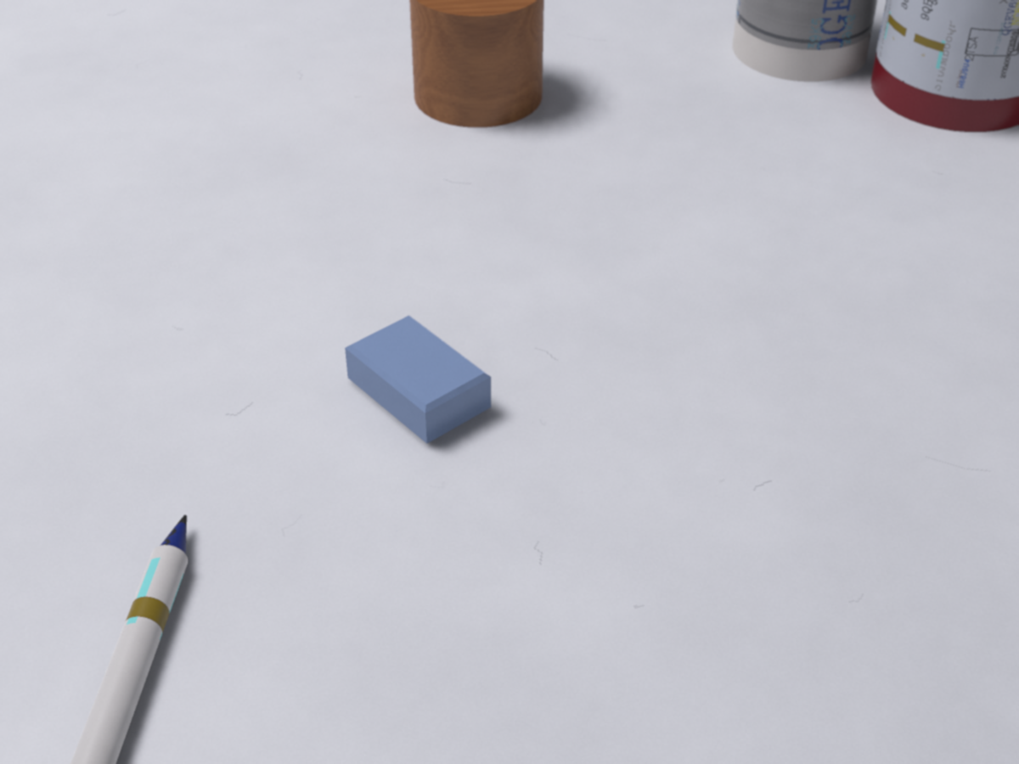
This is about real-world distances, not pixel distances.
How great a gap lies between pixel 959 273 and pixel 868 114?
0.372 feet

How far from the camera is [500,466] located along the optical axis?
41.2cm

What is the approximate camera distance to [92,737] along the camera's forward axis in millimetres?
326

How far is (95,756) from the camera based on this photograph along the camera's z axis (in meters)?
0.323

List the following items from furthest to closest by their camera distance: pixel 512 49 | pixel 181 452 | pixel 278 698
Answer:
pixel 512 49 > pixel 181 452 > pixel 278 698

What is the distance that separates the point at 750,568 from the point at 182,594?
15.6 centimetres

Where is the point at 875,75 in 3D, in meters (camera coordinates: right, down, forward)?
(0.155, -0.130, 0.583)

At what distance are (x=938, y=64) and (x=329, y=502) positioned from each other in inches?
12.33

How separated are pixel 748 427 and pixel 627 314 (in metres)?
0.066

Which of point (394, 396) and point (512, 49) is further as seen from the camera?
point (512, 49)

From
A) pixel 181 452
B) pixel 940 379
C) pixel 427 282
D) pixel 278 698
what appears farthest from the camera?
pixel 427 282

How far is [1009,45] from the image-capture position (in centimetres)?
53.7

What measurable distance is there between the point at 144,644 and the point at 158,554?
3.0 centimetres

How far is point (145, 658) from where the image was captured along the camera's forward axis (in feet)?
1.140

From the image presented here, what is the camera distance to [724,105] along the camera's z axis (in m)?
0.578

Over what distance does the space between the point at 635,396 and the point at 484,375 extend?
51 mm

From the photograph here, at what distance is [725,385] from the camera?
440 millimetres

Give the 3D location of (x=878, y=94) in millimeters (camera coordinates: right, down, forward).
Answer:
(156, -122, 582)

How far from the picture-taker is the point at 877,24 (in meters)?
0.637

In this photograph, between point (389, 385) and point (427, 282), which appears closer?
point (389, 385)

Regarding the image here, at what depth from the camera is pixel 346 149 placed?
0.550 metres

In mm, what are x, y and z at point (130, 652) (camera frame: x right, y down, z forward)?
(-95, 68, 346)
